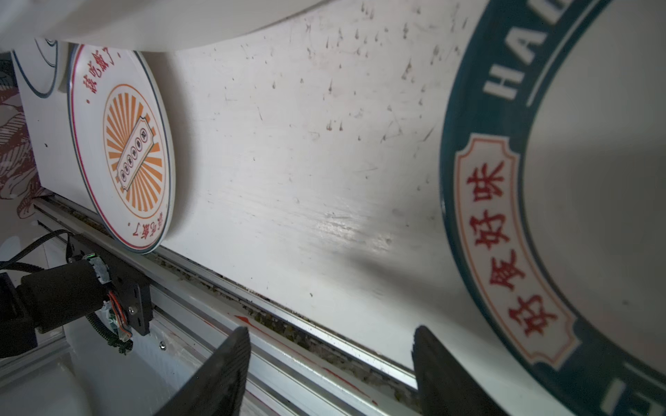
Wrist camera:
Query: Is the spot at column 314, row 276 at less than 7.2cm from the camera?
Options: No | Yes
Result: No
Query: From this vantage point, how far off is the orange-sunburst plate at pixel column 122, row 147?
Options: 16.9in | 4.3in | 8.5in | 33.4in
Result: 8.5in
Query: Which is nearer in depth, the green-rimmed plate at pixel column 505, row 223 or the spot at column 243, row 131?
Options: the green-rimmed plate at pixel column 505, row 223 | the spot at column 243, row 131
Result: the green-rimmed plate at pixel column 505, row 223
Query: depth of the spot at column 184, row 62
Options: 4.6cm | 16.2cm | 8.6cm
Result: 16.2cm
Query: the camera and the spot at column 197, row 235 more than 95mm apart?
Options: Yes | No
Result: Yes
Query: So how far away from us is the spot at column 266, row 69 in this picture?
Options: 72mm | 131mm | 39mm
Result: 131mm
